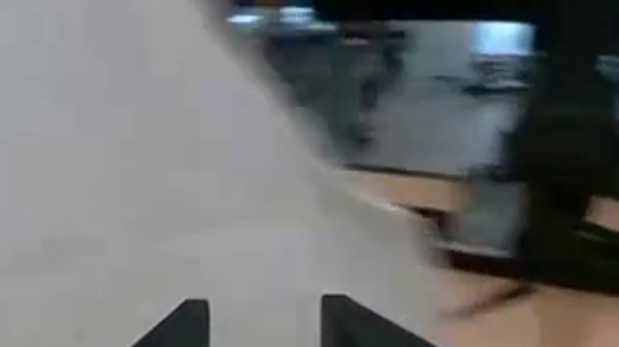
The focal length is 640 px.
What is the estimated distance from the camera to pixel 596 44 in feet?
1.612

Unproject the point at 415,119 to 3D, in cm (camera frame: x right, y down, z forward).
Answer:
(49.1, -25.2, 323.8)

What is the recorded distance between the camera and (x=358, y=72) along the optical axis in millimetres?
3111

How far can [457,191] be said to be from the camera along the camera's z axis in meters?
0.719

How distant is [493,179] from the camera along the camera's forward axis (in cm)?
70.2

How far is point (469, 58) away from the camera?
391.3cm

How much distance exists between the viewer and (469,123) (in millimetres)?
3189

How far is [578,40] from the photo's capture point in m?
0.496

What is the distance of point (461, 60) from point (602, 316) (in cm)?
347.7

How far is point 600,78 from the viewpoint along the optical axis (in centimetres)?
49.6

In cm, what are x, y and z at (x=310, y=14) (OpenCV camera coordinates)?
(-0.3, -22.5, 94.4)

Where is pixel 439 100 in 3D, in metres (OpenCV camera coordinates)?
(0.654, -0.375, 3.525)

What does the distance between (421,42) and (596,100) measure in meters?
3.711

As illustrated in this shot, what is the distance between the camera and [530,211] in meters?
0.566
